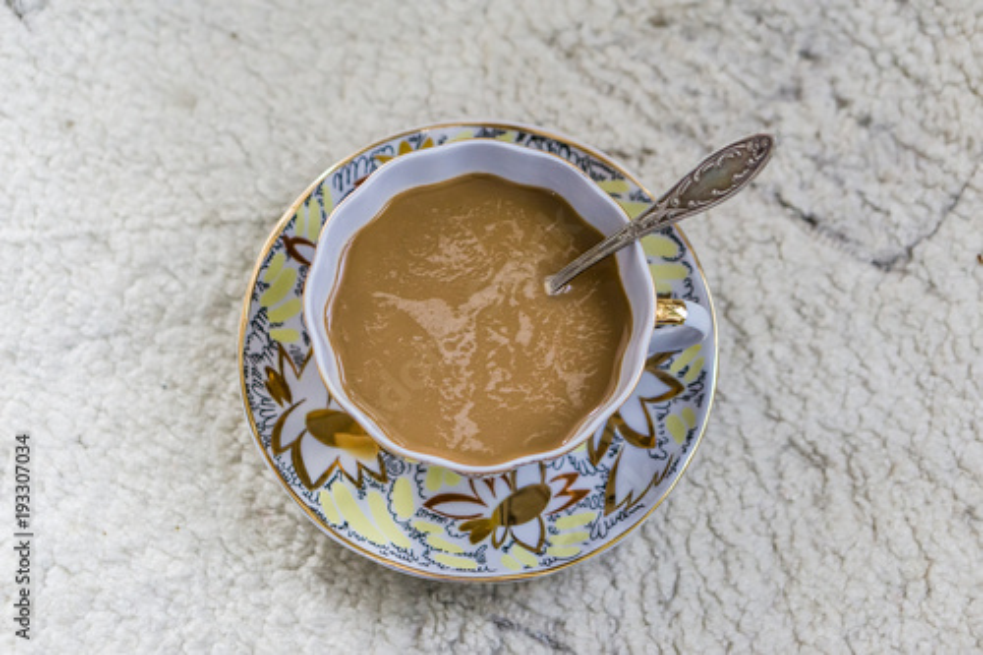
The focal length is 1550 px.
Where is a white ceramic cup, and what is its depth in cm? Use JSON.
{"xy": [523, 176], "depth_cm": 42.4}
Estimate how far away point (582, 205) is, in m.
0.42
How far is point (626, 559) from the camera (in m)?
0.47
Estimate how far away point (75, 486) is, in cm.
46.1
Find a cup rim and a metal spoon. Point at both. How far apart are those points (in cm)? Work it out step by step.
Cup rim: at (327, 296), depth ≈ 41.8 cm
Metal spoon: at (681, 201), depth ≈ 42.3 cm
Gap in the image plane ≈ 9.9 cm
Depth gap = 42.3 − 41.8 = 0.5 cm
Straight-line distance = √(gap in the image plane² + depth gap²) = √(9.9² + 0.5²) = 9.9 cm
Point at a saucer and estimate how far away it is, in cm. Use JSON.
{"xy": [441, 496], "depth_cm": 44.6}
